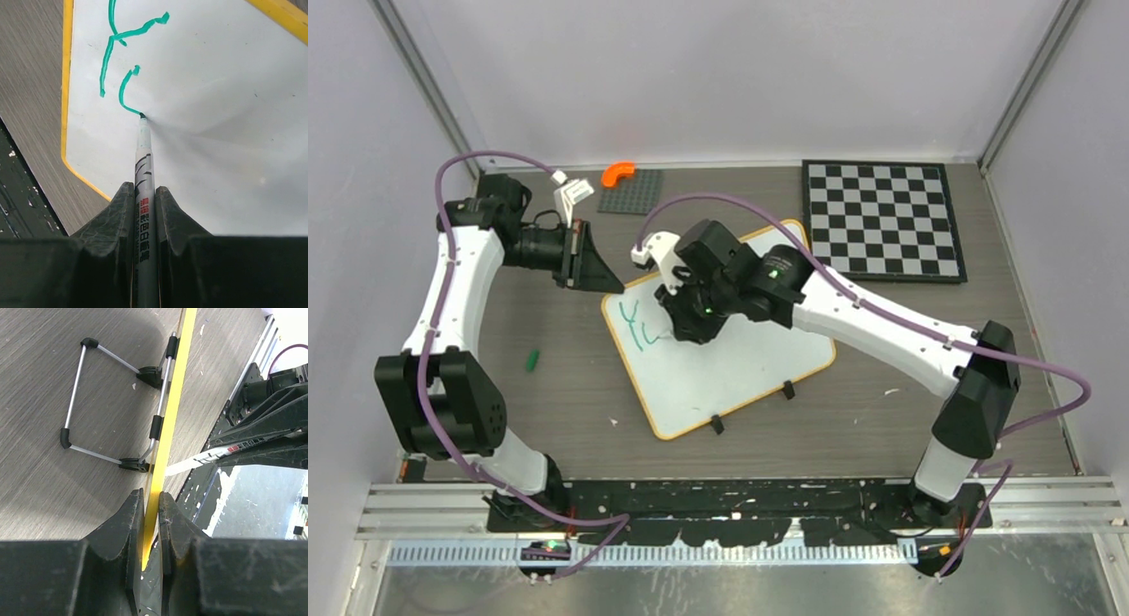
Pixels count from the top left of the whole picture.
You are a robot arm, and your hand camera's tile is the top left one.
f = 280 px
Next, the distance between the board at pixel <281, 160> and the grey marker at pixel <143, 180>.
[A] 1.3 in
[B] 2.8 in
[C] 0.6 in
B

Next, the distance between the point at <266, 141> and the point at <18, 225>.
[A] 36.4 in
[B] 22.4 in
[C] 13.8 in
C

Next, the distance between the point at <124, 140> and the point at <39, 216>.
[A] 9.1 in
[B] 4.4 in
A

